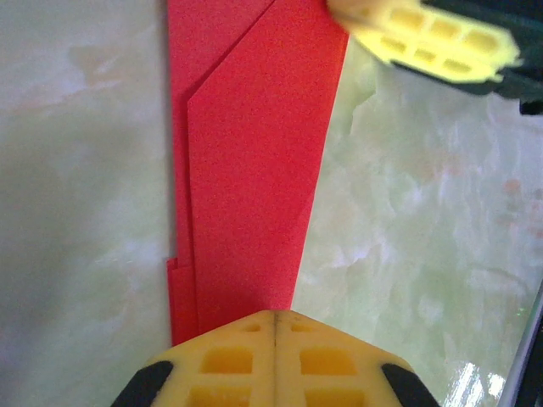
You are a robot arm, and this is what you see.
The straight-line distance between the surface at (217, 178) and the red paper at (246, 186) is 1 cm.
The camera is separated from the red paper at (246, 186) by 9 cm.
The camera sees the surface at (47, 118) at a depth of 7 cm.
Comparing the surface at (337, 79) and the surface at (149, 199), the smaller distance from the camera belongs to the surface at (149, 199).
